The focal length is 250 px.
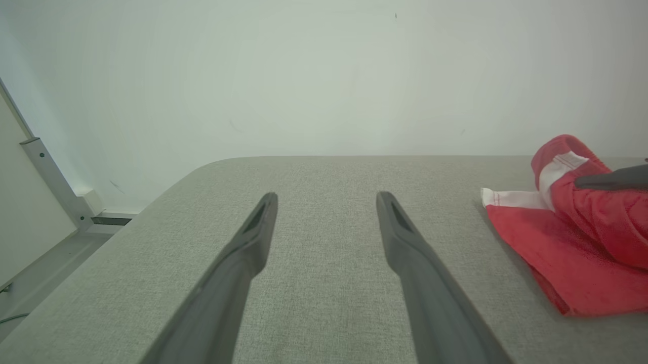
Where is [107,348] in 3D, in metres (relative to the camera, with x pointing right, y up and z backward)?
(-0.178, -0.129, -0.194)

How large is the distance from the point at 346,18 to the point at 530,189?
0.471 meters

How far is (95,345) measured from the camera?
19.7 cm

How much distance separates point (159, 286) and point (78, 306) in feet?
0.276

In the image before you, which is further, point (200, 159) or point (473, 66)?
point (200, 159)

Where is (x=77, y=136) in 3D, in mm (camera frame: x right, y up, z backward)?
(-770, 179, -744)

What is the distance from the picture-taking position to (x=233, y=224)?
31.6 centimetres

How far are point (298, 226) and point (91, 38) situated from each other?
0.761 meters

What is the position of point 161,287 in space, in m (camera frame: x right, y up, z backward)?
(-0.161, -0.095, -0.243)

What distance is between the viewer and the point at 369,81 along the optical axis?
22.47 inches

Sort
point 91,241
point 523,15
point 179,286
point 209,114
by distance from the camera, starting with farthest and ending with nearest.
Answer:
point 91,241, point 209,114, point 523,15, point 179,286

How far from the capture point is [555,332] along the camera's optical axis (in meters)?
0.185

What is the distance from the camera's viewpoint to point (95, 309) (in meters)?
0.229

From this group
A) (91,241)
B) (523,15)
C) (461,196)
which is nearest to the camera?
(461,196)

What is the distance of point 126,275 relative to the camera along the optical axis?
0.863 ft

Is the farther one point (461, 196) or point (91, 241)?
point (91, 241)

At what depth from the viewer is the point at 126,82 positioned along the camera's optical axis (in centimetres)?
63.8

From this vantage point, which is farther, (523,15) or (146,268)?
(523,15)

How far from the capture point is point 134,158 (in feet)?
2.498

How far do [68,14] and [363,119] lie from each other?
2.566 ft

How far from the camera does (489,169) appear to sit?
0.402m

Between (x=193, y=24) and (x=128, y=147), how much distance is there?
0.433 m

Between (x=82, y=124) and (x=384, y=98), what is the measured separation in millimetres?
885
